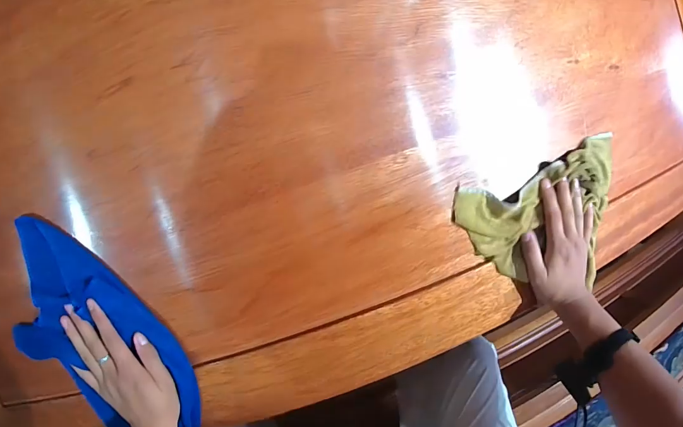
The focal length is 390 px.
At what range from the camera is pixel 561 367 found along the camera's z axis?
398 millimetres

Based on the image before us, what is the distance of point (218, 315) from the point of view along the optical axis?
1.242 feet

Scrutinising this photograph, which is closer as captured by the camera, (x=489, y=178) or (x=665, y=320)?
(x=489, y=178)

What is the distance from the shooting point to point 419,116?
386mm

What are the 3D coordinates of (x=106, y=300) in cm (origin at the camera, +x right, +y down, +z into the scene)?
(-24.5, 9.1, 34.3)

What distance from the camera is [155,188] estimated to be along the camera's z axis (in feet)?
1.140

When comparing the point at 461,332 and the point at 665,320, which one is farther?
the point at 665,320

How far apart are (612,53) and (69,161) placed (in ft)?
2.287

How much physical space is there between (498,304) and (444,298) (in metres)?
0.082

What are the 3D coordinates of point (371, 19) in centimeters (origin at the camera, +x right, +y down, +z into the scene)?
(2.8, -19.5, 35.6)

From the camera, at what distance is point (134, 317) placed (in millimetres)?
352

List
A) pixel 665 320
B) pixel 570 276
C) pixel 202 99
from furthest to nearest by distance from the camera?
1. pixel 665 320
2. pixel 570 276
3. pixel 202 99

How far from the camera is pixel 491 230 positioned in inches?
16.44

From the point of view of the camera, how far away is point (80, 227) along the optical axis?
0.335 meters

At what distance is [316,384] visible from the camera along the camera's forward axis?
419 mm

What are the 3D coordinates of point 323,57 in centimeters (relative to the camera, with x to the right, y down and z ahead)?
(-1.9, -15.1, 35.6)

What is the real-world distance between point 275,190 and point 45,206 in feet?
0.841

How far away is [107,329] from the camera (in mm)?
338

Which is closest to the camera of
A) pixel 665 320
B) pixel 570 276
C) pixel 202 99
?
pixel 202 99

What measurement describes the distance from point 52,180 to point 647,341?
3.569ft

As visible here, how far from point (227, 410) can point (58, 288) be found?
0.772ft

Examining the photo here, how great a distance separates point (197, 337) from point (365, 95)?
0.305 metres
